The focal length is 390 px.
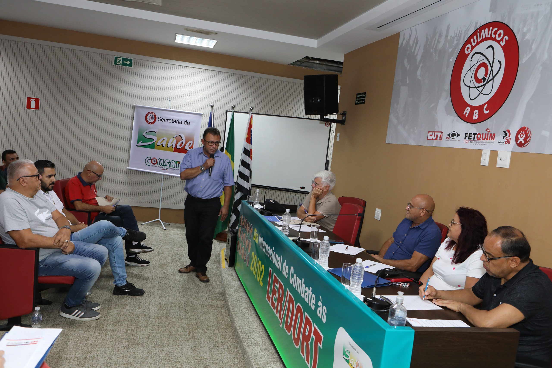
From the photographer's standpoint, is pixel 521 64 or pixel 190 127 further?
pixel 190 127

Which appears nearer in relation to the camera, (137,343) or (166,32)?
(137,343)

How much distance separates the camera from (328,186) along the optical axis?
407cm

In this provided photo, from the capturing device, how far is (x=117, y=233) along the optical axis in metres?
3.47

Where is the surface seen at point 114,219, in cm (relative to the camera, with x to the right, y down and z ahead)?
(-184, 41, 443)

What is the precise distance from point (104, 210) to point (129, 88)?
2770 mm

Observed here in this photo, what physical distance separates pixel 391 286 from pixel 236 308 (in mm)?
1545

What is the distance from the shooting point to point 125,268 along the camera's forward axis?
389cm

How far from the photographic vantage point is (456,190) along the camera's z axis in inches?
129

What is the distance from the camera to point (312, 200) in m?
4.11

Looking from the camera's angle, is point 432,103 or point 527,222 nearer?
point 527,222

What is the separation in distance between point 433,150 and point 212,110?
371 centimetres

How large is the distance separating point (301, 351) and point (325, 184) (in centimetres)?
211

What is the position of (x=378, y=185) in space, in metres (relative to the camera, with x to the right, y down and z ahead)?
(1.16, 0.02, 4.41)

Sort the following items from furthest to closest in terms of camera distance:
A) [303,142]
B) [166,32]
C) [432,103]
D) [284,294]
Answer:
1. [303,142]
2. [166,32]
3. [432,103]
4. [284,294]

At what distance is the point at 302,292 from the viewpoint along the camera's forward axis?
2312 mm

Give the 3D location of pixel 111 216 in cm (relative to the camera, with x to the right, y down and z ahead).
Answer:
(-189, 38, 448)

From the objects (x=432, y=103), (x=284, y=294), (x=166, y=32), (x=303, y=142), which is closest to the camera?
(x=284, y=294)

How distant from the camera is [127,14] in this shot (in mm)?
4777

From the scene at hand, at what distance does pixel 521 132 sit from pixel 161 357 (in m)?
2.91

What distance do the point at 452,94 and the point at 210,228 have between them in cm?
260

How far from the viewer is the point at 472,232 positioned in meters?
2.38

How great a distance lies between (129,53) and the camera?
6160 millimetres
